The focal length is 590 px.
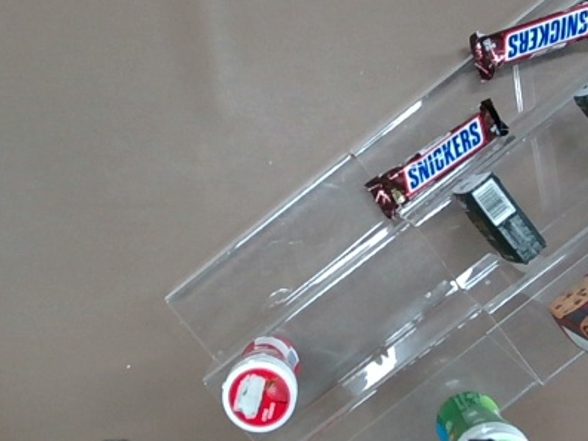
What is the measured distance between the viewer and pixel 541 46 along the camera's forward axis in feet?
1.73

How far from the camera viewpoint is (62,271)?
60.2 cm

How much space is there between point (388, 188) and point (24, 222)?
35.9cm

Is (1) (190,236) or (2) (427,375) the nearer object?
(2) (427,375)

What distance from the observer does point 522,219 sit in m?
0.42

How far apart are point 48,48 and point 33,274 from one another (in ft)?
0.72

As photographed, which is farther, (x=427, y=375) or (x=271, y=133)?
(x=271, y=133)

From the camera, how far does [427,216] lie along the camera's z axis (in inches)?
22.46

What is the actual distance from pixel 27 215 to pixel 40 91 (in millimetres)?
121

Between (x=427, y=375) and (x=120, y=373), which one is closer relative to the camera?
(x=427, y=375)

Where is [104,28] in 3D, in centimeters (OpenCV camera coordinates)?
(-18.0, -18.3, 59.0)

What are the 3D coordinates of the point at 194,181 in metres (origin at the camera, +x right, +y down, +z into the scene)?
(-0.097, -0.038, 0.592)

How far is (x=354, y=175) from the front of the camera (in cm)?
57.9

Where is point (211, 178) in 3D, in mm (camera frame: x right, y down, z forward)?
(-81, -41, 591)

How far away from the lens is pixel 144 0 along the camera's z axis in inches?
23.14

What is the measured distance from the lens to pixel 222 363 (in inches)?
22.24

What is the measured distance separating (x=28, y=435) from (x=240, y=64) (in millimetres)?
429

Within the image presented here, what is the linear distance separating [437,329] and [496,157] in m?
0.17

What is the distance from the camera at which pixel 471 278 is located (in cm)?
57.5

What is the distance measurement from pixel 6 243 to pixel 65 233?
0.06 metres

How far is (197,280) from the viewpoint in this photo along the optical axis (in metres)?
0.59
